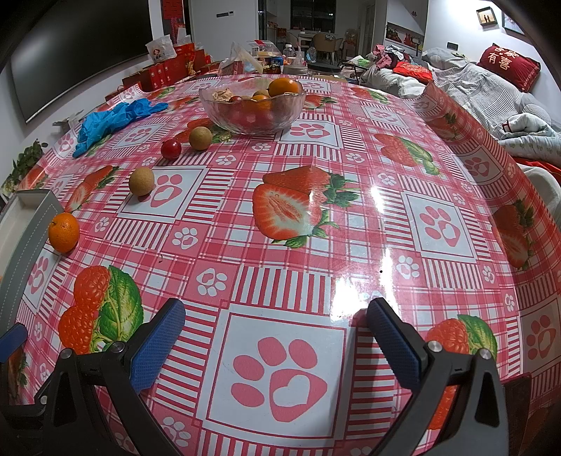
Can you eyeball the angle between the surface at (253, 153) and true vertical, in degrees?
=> 90
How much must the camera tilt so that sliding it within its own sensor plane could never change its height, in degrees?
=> 38
